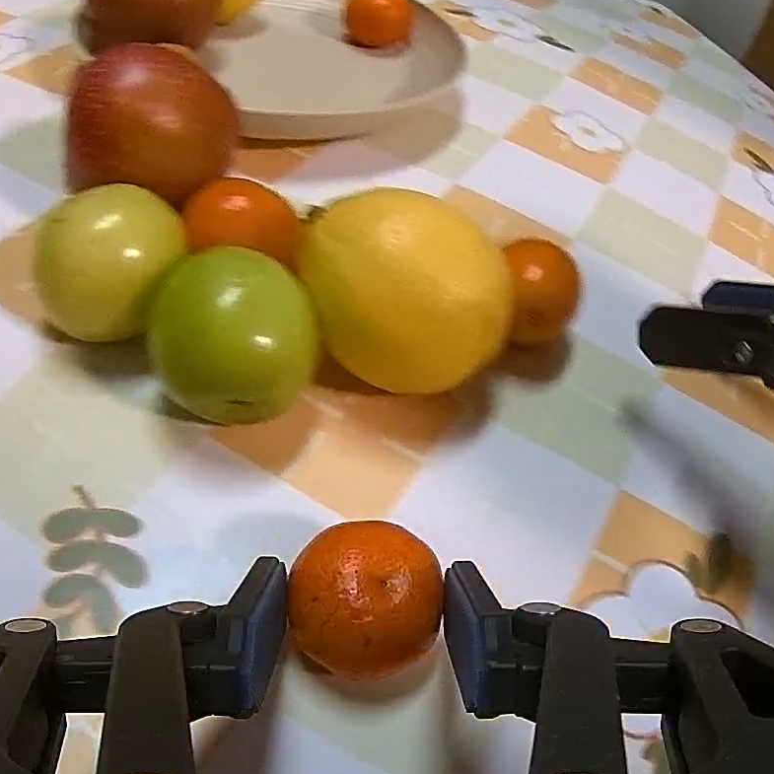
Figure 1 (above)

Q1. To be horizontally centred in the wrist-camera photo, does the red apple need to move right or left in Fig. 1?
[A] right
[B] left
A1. A

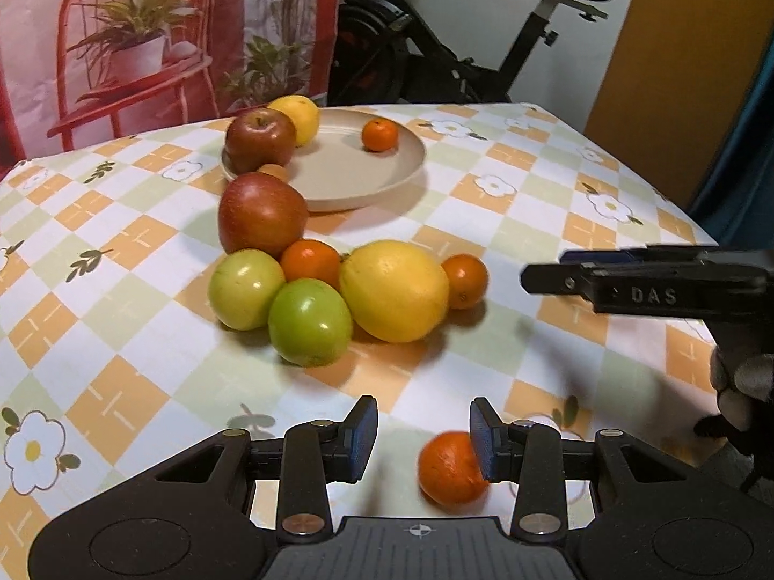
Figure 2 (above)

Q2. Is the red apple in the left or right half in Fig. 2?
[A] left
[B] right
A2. A

